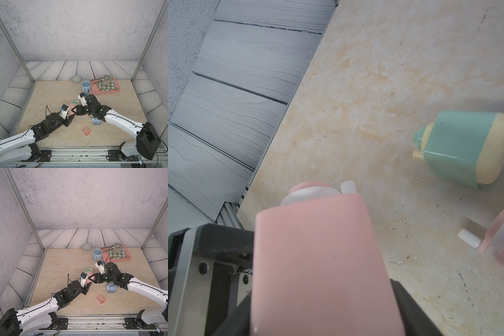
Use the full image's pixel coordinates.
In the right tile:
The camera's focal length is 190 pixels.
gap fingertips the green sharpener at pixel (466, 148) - 16.9 cm.
